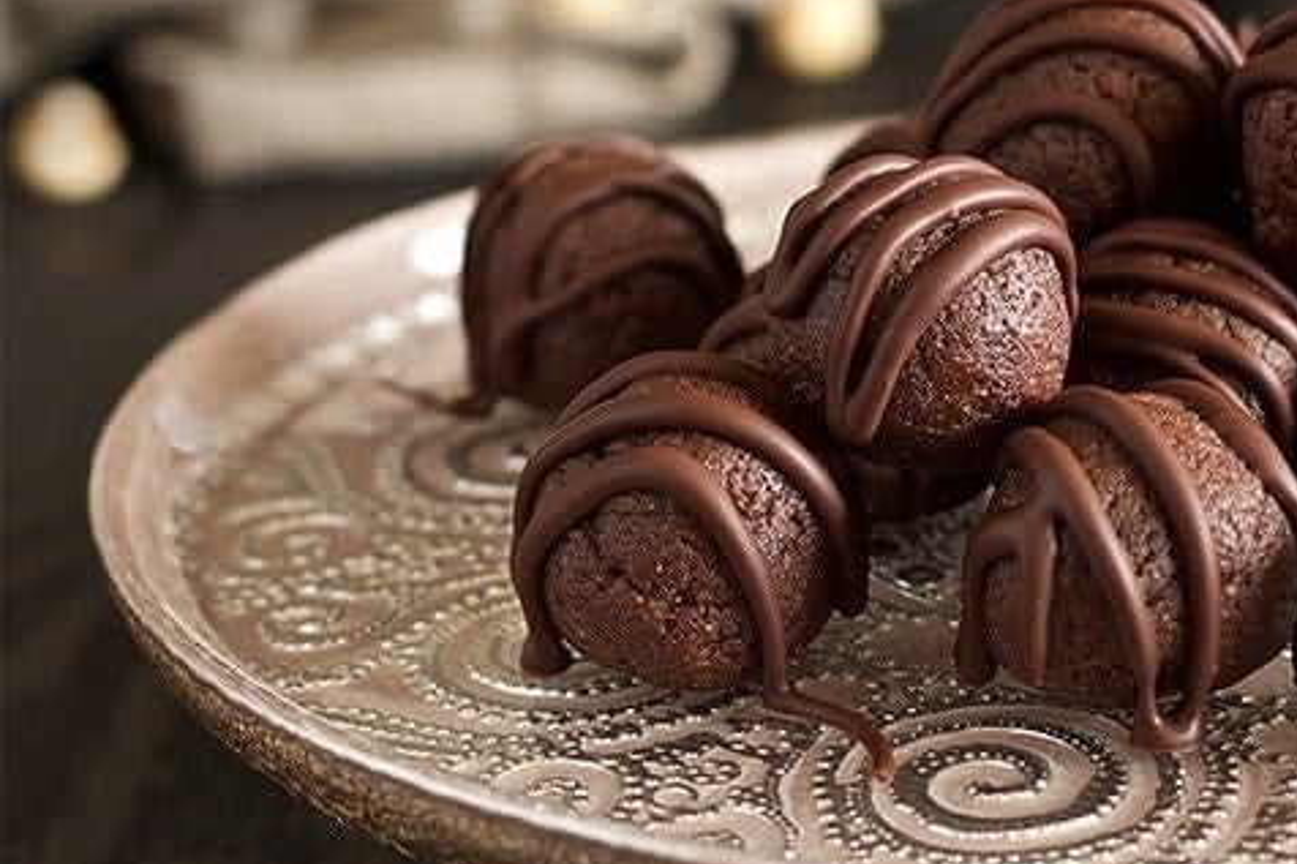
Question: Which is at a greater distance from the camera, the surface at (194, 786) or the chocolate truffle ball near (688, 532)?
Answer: the surface at (194, 786)

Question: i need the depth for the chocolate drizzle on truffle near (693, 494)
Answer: 38.4 cm

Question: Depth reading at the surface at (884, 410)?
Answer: 38.9 cm

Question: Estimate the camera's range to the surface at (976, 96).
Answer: 42.4 cm

